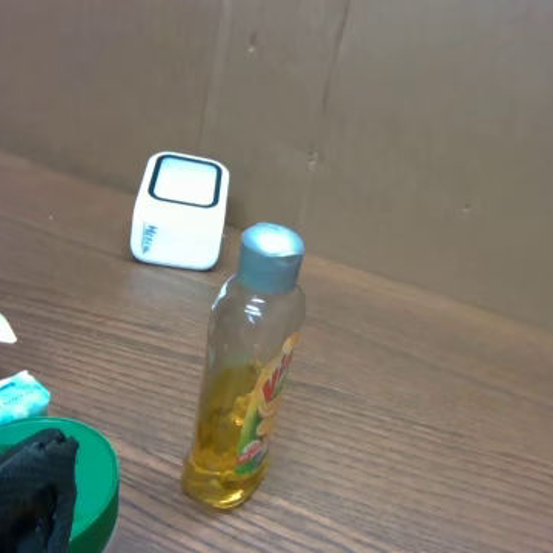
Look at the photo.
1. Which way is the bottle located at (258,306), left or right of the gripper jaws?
left
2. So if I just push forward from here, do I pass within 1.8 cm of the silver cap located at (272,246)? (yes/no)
No.
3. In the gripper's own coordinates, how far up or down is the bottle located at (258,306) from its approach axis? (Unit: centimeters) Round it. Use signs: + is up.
-4
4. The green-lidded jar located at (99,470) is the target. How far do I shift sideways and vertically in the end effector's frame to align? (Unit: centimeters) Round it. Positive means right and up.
[-9, -8]
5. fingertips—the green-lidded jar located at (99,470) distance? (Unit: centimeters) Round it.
14
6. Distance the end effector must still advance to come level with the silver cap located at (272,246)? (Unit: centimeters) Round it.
15
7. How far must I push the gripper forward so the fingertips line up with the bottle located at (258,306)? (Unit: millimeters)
139
